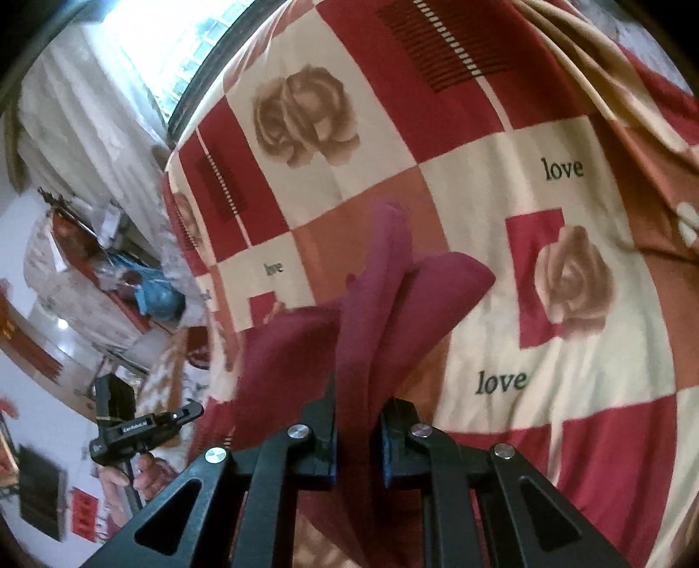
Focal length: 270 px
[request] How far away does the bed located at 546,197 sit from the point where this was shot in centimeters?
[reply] ~23.3 cm
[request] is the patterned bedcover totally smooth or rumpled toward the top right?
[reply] It's rumpled, with folds toward the top right.
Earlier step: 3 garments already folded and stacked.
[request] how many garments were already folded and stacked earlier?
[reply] 3 garments were already folded and stacked.
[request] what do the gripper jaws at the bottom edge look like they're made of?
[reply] black plastic, with metal screws
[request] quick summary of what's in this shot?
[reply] A gripper is holding a maroon cloth item over a bed with a rose-and-"love" patterned cover, with another handheld gripper off to the left.
